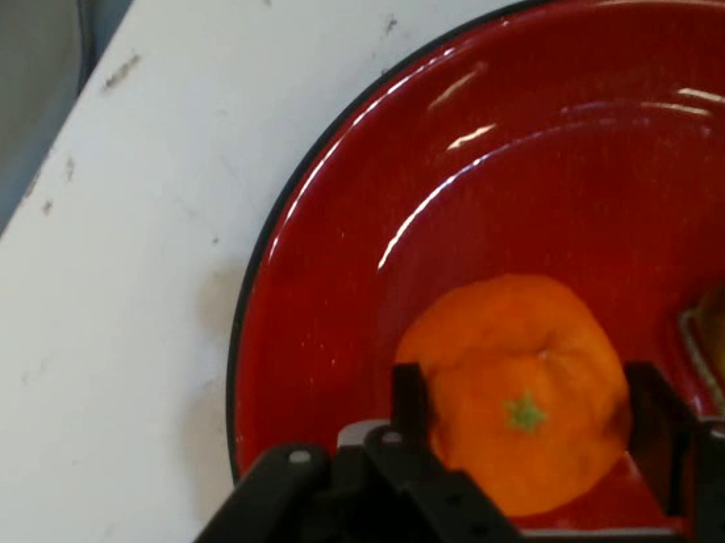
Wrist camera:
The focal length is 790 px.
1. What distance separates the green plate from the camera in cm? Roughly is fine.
Not visible
